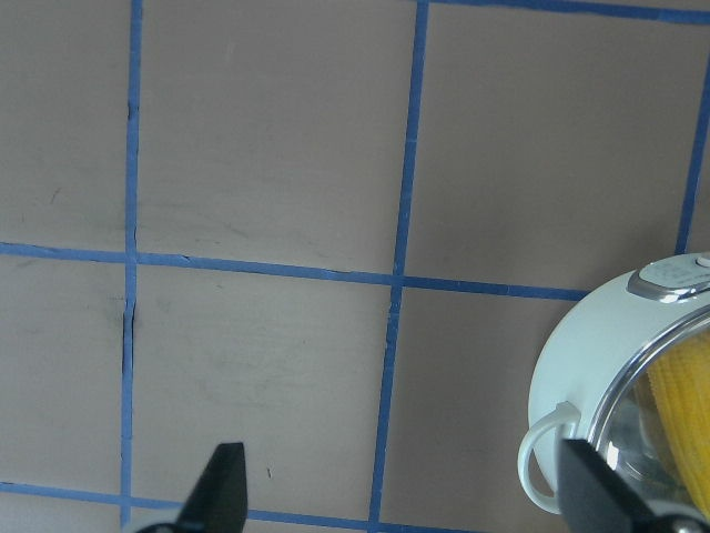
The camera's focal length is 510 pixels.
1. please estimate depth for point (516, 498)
47.9 cm
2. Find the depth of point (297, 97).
43.6 cm
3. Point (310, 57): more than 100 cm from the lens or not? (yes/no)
no
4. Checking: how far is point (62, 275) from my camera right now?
46.6 cm
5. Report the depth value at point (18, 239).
46.3 cm
